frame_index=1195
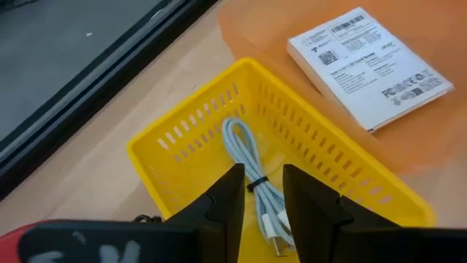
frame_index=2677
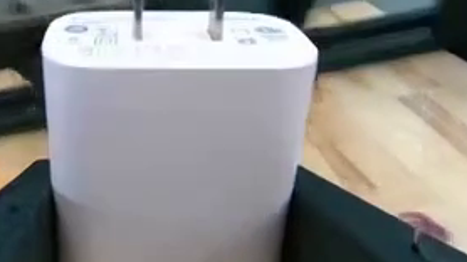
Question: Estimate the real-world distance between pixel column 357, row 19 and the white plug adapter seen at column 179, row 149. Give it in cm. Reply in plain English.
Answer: About 59.0cm.

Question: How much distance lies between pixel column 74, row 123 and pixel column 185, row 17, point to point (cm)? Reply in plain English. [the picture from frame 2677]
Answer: I'd say 2.7cm.

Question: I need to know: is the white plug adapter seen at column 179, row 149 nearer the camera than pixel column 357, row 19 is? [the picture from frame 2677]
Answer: yep

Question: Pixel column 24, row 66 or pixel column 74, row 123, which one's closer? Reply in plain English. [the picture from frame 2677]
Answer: Closer: pixel column 74, row 123

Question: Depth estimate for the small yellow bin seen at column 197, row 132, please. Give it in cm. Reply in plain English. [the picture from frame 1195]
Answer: About 18.7cm from the camera.

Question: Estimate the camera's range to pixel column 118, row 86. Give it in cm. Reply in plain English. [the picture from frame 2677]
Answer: Close to 7.1cm.

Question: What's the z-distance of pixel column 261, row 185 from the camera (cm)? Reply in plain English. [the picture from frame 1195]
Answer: 17.5cm from the camera.

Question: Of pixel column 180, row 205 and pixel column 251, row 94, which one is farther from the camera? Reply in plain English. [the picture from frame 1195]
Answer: Pixel column 251, row 94 sits farther back.

